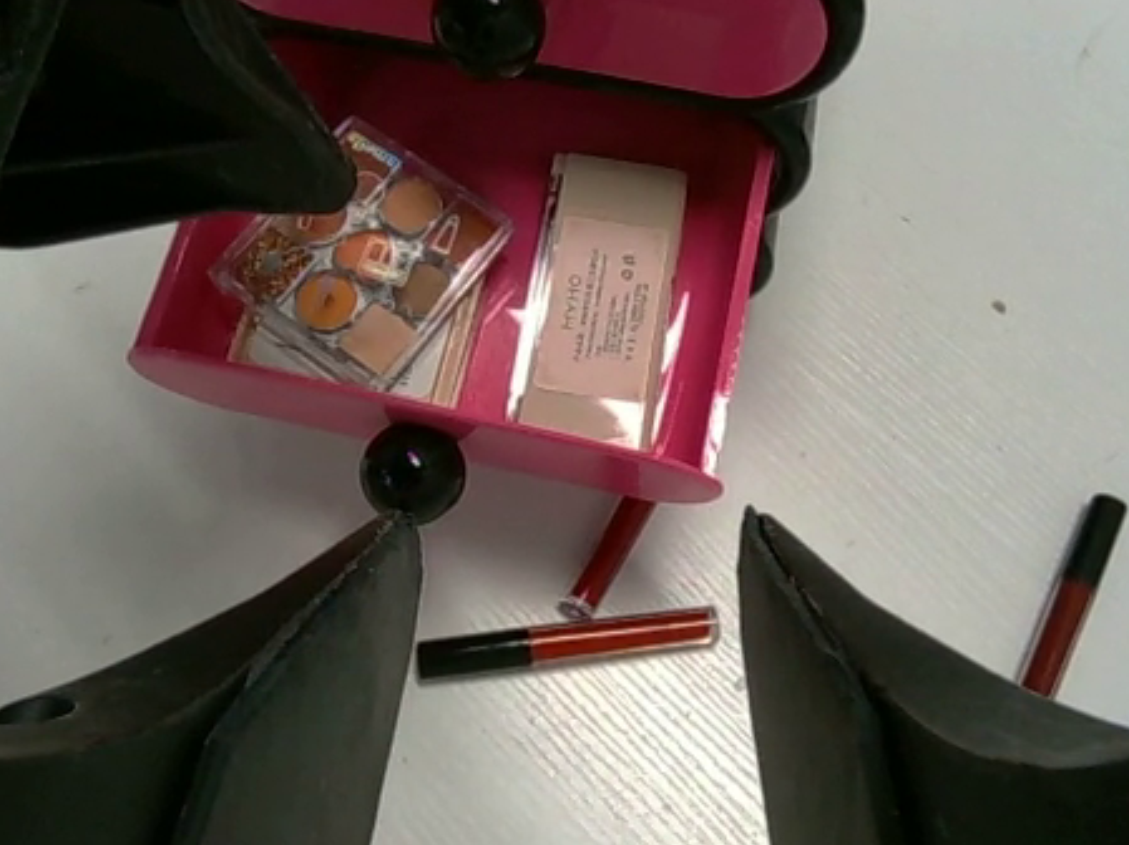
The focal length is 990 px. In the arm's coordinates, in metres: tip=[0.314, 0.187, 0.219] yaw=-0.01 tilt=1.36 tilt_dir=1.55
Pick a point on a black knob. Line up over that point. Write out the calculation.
Black knob: at (486, 23)
Going straight down, the gripper lands at: (552, 749)
Offset right in the picture ≈ -0.027 m
Offset up in the picture ≈ 0.155 m
Picture right, in the arm's axes = (cos(yaw), sin(yaw)) = (cos(-0.01), sin(-0.01)) = (1.000, -0.010)
Picture up, in the arm's axes = (-sin(yaw), cos(yaw)) = (0.010, 1.000)
Move = offset right * picture right + offset up * picture up = -0.027 * (1.000, -0.010) + 0.155 * (0.010, 1.000) = (-0.025, 0.155) m
Target = tip + move = (0.314, 0.187) + (-0.025, 0.155) = (0.289, 0.342) m
Distance to move = sqrt((-0.025)^2 + 0.155^2) = 0.157 m
Lined up already (within 0.02 m)? 0.157 >= 0.02, so no
